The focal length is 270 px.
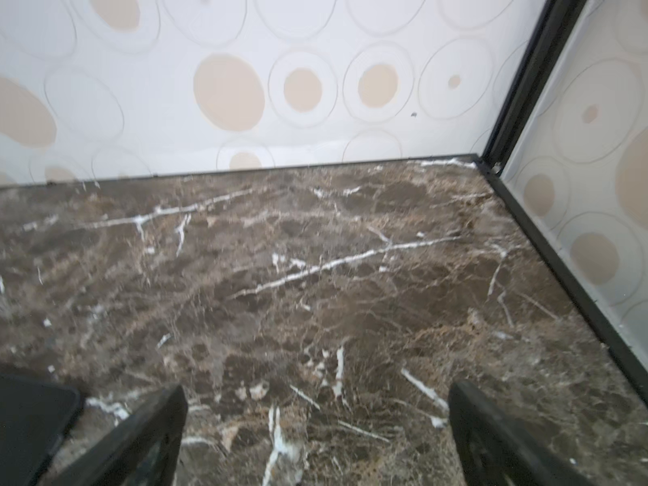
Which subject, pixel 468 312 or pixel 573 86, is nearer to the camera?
pixel 468 312

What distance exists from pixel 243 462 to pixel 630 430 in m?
0.284

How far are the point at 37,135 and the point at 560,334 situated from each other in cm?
74.3

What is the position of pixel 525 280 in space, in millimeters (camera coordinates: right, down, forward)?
(209, 37, 289)

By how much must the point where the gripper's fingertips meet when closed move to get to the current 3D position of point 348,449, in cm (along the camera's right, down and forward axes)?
(2.1, 9.3, 10.9)

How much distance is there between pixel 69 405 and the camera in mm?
223

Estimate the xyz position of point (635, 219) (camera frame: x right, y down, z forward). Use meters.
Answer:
(0.313, -0.023, 0.282)

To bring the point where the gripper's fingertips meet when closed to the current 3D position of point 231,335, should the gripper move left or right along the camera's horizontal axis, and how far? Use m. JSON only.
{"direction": "left", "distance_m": 0.086}

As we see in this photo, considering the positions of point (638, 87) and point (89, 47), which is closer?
point (638, 87)

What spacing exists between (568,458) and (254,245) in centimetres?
32.4

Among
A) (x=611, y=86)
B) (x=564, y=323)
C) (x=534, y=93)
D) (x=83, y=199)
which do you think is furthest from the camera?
(x=83, y=199)

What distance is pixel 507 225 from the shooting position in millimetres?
340

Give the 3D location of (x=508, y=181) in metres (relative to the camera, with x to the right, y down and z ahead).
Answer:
(0.305, -0.096, 0.460)

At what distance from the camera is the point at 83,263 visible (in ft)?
1.081

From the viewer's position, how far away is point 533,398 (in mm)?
220

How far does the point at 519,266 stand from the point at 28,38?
65.9cm

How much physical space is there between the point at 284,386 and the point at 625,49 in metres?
0.456

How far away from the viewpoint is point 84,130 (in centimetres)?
42.9

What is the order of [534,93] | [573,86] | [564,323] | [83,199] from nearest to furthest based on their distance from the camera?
[564,323] < [573,86] < [534,93] < [83,199]

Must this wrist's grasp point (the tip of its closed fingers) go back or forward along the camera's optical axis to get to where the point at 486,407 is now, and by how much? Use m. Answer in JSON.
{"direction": "back", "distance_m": 0.017}

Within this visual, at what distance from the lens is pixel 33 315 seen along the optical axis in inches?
11.24

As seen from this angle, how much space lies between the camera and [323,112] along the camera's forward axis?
42.6 centimetres

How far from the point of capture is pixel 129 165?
474 millimetres

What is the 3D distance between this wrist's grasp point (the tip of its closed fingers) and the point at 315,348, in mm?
163

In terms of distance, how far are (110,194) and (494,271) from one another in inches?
21.34

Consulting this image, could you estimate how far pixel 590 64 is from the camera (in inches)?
12.50

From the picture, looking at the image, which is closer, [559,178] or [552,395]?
[552,395]
